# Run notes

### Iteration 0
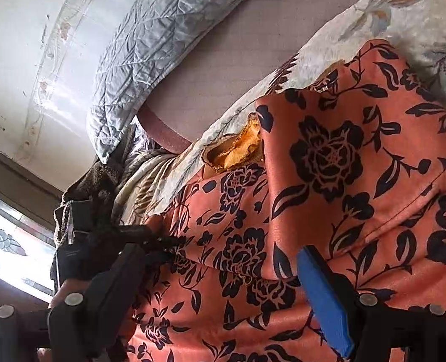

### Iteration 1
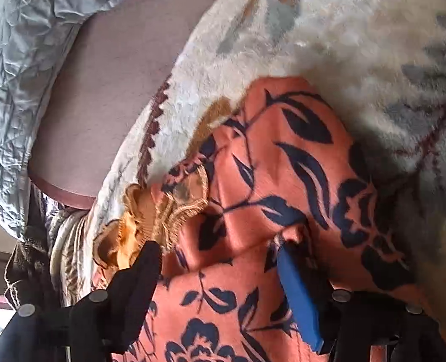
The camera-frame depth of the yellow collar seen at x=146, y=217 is 227 millimetres.
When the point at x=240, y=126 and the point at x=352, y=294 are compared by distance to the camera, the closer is the point at x=352, y=294.
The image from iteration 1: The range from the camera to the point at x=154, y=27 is 275 millimetres.
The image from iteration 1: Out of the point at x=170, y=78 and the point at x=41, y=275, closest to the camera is the point at x=170, y=78.
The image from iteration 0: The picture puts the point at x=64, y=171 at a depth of 1235 millimetres.
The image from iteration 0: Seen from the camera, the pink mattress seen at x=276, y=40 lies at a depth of 427 millimetres.
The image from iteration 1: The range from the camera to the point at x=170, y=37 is 291 millimetres.
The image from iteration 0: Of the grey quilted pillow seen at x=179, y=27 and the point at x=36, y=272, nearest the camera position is the grey quilted pillow seen at x=179, y=27.
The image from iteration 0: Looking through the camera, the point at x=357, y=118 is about 201 millimetres away.
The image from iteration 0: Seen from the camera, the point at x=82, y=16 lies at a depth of 637 millimetres.
